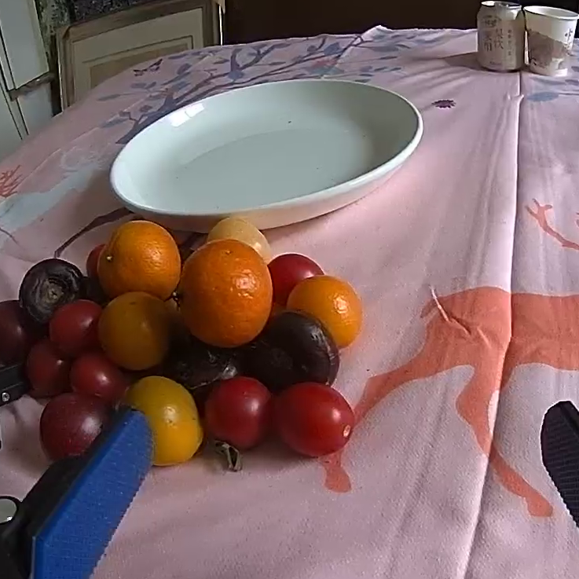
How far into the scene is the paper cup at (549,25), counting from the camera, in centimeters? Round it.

Its depth is about 51 centimeters.

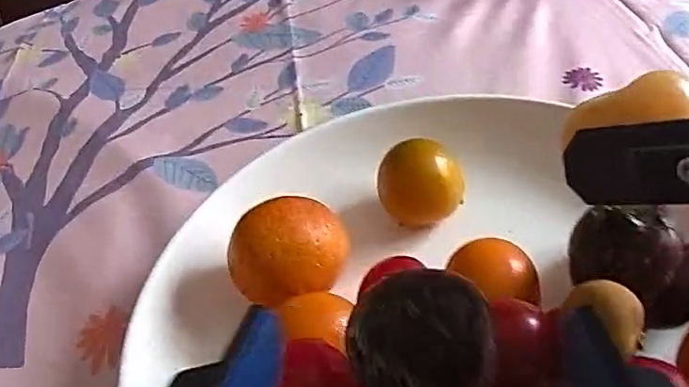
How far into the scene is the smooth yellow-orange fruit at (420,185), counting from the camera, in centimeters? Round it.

Its depth is about 24 centimeters.

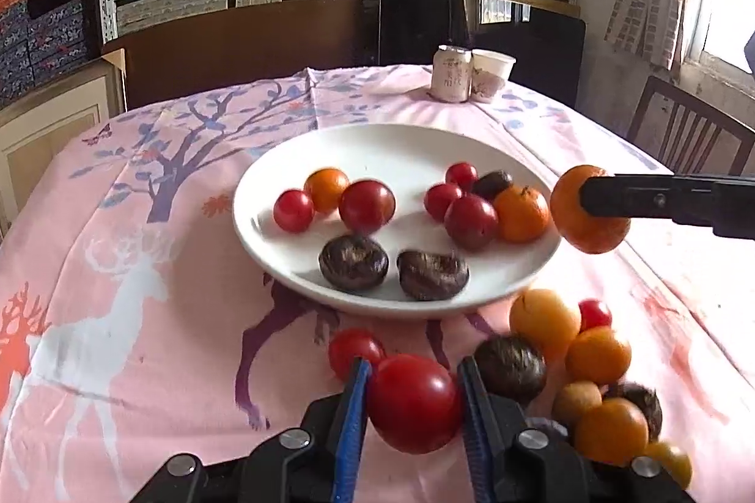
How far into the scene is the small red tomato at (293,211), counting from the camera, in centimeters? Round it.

Its depth is about 26 centimeters.

